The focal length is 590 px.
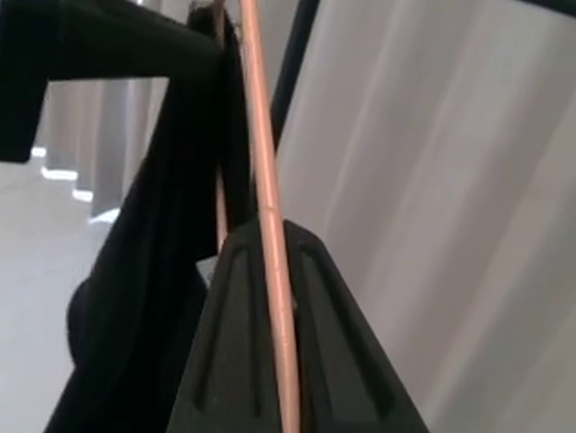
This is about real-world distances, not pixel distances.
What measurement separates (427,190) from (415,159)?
71 mm

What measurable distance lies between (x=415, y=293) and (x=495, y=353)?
20.5 centimetres

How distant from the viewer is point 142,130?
72.13 inches

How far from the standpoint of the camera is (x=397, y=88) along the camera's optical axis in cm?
129.0

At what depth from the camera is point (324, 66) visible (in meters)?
1.396

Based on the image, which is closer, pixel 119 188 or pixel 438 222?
pixel 438 222

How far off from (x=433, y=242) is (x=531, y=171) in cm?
24.7

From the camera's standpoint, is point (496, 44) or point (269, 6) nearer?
point (496, 44)

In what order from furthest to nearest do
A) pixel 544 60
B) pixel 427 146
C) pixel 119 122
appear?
1. pixel 119 122
2. pixel 427 146
3. pixel 544 60

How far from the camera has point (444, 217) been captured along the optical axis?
127.5 cm

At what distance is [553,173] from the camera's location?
1.126 metres

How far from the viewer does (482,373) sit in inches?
50.17

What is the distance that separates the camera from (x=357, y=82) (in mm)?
1347

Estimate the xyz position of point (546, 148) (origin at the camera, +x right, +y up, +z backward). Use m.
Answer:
(0.458, 0.120, -1.126)

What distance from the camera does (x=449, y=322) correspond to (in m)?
1.307

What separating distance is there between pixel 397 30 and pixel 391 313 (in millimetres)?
620

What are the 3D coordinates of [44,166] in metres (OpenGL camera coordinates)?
(-0.952, 0.196, -2.232)

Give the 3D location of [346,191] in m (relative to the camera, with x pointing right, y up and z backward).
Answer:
(0.130, 0.055, -1.411)

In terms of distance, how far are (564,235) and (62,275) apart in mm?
1329

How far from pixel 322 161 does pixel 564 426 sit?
75.2cm

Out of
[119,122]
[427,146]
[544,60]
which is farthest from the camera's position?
[119,122]

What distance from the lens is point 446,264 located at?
1288 millimetres
